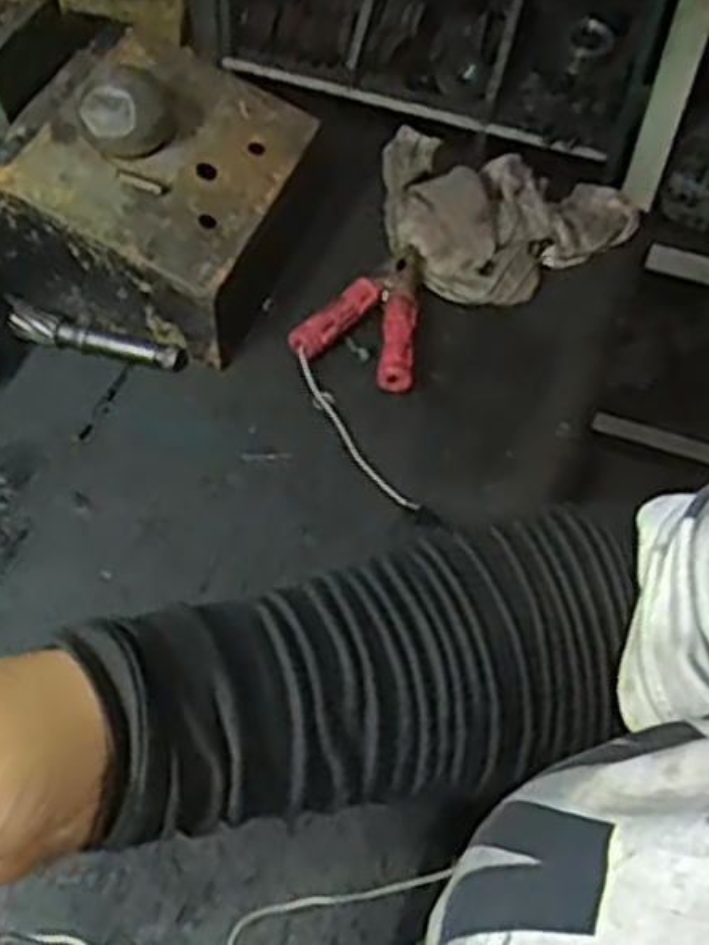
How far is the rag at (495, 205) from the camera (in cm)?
79.0
